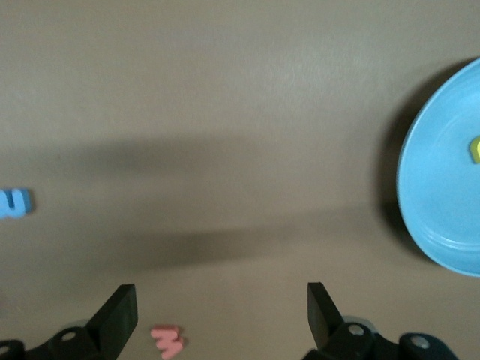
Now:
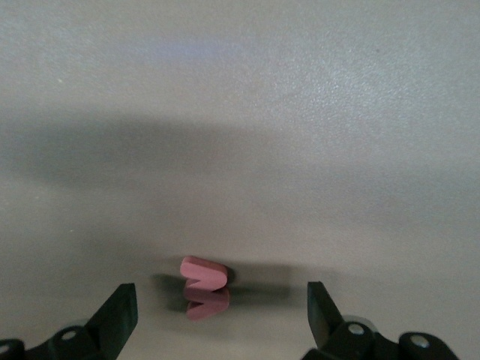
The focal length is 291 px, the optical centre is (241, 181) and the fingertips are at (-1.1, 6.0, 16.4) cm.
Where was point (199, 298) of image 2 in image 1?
[164, 346]
